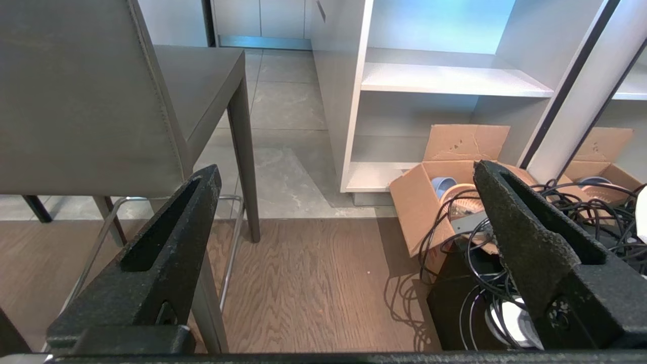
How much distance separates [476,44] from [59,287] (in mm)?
1429

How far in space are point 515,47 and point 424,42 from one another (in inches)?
11.06

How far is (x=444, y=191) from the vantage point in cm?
97.5

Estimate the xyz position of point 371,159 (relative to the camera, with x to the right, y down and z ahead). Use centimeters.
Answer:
(16.2, -8.6, 116.6)

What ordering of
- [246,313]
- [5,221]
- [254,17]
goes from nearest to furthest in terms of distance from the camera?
[246,313] → [5,221] → [254,17]

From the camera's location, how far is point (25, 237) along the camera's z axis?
0.93 meters

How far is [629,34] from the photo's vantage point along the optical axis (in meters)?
0.71

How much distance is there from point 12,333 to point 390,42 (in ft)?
3.80

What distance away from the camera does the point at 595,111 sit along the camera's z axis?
77.8cm

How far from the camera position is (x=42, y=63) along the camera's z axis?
253 millimetres

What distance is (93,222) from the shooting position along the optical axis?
0.99 metres

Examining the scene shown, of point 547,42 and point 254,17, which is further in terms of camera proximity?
point 254,17

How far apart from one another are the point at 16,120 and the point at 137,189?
0.11 meters

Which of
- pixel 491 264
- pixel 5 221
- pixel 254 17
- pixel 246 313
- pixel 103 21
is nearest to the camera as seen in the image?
pixel 103 21

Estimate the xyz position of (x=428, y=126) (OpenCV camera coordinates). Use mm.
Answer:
(406, -227, 1288)

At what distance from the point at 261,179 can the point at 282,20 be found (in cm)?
155.7

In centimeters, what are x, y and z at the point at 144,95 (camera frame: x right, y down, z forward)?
(-15.7, -7.6, 27.9)

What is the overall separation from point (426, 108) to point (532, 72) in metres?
0.37

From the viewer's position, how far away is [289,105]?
1.69 meters

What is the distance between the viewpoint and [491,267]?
63.1 cm

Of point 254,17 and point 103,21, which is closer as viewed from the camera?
point 103,21

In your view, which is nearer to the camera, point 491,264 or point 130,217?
point 491,264

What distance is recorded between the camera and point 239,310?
805mm
